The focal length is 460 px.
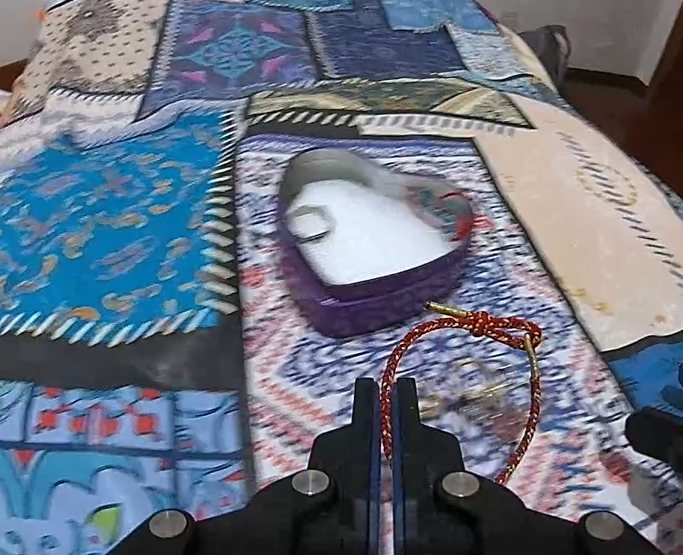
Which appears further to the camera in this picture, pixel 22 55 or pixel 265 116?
pixel 22 55

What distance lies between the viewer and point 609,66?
5.715 feet

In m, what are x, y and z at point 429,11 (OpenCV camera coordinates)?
(0.132, -0.426, 0.637)

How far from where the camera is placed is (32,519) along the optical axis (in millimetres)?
133

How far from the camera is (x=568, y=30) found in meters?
1.563

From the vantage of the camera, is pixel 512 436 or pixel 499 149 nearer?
pixel 512 436

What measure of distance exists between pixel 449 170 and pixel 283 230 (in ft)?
0.481

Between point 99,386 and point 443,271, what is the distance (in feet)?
0.536

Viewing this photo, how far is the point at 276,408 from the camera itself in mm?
190

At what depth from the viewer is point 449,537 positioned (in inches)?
2.69

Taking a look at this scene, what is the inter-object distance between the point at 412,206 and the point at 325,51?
39.3 centimetres

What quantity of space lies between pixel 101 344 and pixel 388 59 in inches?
20.24

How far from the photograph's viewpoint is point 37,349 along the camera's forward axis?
0.182 m

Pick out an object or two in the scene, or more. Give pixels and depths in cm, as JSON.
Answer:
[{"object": "patchwork blanket", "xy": [87, 244], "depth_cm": 23.6}, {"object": "open purple heart-shaped box", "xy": [381, 308], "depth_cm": 19.7}]

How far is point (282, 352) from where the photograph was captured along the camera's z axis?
207 mm

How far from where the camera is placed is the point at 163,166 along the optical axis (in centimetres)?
30.1

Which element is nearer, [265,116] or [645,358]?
[645,358]

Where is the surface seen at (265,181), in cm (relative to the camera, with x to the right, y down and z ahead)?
(-4.6, -5.8, 27.1)
